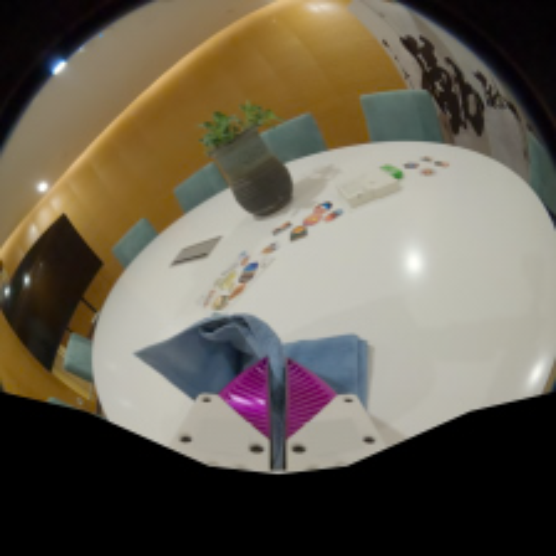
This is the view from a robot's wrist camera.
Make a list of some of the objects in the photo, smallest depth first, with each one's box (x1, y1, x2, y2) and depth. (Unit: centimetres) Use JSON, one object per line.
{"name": "white box", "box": [338, 169, 402, 208], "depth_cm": 48.7}
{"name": "green plastic object", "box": [380, 164, 405, 179], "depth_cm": 50.7}
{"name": "colorful sticker", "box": [290, 226, 308, 241], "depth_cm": 54.8}
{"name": "green potted plant", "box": [201, 102, 293, 216], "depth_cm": 60.5}
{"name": "dark plant pot", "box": [211, 127, 293, 216], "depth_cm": 60.6}
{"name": "teal chair", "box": [261, 114, 328, 164], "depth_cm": 127.5}
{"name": "teal chair", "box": [174, 164, 228, 211], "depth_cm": 165.0}
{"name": "teal chair", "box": [112, 218, 156, 268], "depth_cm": 173.2}

